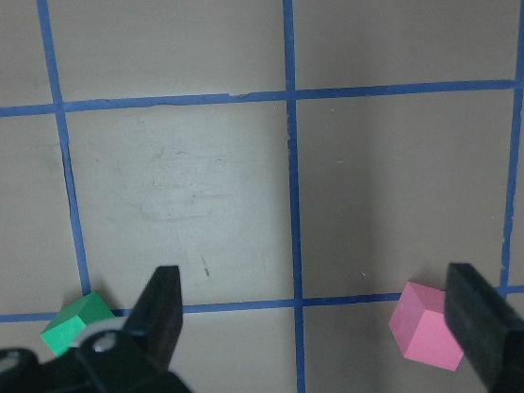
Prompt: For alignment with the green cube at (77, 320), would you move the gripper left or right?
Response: Left

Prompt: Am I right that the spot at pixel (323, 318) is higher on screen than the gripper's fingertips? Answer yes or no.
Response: No

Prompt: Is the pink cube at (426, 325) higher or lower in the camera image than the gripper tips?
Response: Lower

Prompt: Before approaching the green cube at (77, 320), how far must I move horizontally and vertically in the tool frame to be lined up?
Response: Left 0.227 m and down 0.180 m

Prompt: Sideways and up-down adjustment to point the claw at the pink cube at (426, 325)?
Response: Right 0.133 m and down 0.184 m

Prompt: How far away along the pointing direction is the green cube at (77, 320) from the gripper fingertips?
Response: ~0.260 m

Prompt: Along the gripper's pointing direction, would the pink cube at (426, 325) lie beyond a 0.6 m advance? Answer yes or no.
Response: No

